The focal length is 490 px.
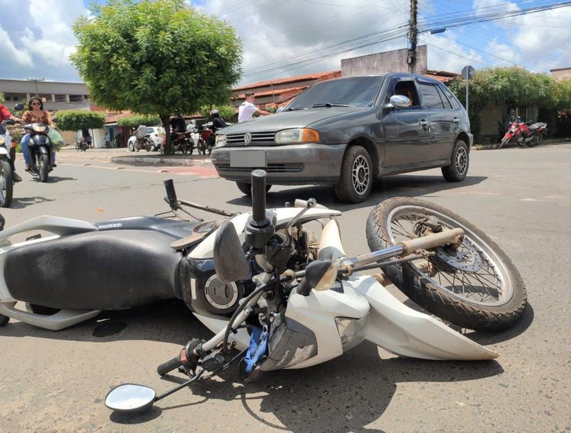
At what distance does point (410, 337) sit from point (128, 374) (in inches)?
49.8

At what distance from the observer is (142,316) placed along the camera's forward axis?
112 inches

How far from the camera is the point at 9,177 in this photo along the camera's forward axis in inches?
263

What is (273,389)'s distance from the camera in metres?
2.04

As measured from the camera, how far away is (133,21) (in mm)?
14797

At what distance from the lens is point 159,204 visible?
21.7ft

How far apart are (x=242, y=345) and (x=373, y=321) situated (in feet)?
1.84

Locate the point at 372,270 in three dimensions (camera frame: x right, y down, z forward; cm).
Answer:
(58, 36, 324)

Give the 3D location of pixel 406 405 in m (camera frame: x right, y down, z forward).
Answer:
(0.47, 0.73, 1.89)

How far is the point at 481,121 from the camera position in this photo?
24.4 m

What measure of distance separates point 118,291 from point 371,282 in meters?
1.27

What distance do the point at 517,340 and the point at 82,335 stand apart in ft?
7.35

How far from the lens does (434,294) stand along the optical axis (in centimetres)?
224

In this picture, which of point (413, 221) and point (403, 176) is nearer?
point (413, 221)

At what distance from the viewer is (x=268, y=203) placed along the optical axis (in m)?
6.19

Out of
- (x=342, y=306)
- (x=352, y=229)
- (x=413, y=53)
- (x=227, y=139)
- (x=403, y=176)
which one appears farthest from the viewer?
(x=413, y=53)

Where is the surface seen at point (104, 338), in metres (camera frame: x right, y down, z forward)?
(-0.96, 0.65, 2.60)

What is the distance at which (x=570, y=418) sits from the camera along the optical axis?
1767 mm

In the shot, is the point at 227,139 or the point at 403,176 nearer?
the point at 227,139

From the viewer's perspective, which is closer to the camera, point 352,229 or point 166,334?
point 166,334

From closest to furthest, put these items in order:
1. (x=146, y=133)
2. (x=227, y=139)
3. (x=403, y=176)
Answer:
(x=227, y=139), (x=403, y=176), (x=146, y=133)

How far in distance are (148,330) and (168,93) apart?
42.9 feet

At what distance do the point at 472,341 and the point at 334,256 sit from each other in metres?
0.69
